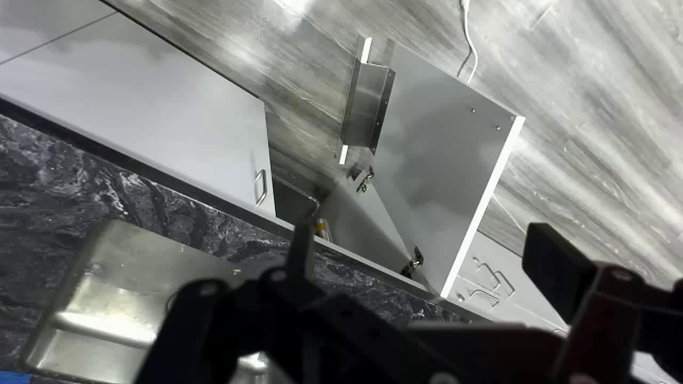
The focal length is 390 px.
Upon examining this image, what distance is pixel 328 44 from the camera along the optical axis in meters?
1.354

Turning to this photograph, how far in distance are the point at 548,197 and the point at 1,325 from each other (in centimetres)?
204.9

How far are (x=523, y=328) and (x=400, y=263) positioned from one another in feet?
3.286

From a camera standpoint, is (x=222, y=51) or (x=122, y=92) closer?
(x=122, y=92)

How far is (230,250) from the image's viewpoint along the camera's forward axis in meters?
0.672

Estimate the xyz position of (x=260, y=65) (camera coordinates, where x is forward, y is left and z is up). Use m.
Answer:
(1.349, 0.288, 0.438)

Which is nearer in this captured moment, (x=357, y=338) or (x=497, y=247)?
(x=357, y=338)

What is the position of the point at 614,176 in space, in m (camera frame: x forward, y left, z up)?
(1.959, -1.351, 0.083)

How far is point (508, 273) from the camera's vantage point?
1.495m

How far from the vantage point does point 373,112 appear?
1.415m

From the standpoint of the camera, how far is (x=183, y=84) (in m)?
1.001

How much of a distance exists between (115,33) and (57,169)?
0.608m

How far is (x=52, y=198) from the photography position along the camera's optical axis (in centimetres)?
57.7

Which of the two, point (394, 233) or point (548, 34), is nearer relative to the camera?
point (394, 233)

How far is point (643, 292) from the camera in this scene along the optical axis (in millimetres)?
109

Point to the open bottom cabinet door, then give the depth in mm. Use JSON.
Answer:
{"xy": [438, 160], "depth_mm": 962}

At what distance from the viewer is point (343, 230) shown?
1418 millimetres

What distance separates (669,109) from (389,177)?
59.04 inches
